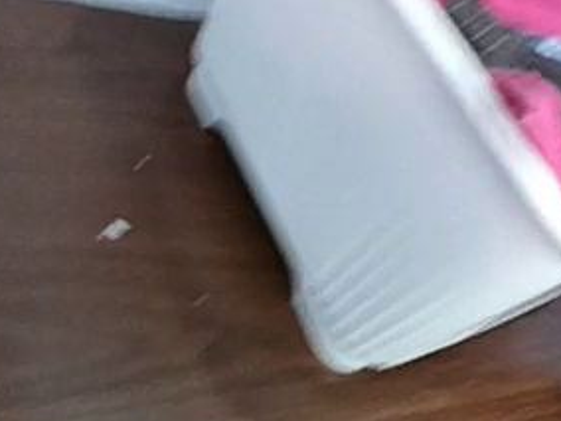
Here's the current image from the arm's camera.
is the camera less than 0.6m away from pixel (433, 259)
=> Yes
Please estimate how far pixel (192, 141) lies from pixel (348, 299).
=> 136mm
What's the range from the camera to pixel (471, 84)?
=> 221mm
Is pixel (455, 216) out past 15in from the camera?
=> No
